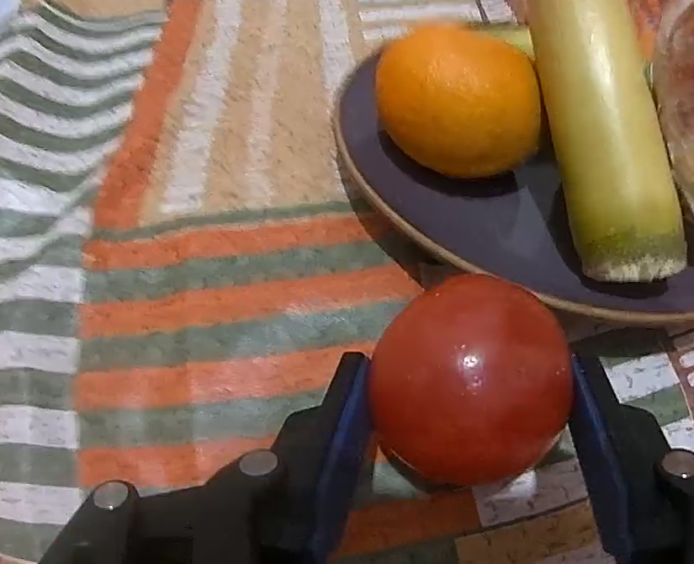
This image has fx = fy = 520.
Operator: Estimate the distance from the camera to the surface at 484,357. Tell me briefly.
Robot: Close to 9.8 cm.
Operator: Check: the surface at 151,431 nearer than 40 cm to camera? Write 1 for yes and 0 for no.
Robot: 1
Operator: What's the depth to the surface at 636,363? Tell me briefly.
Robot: 14.6 cm, roughly.
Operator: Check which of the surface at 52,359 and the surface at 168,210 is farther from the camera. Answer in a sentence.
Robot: It's the surface at 168,210.
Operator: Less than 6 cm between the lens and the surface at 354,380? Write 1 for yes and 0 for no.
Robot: 0
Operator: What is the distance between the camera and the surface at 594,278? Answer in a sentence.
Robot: That's 14.0 cm.
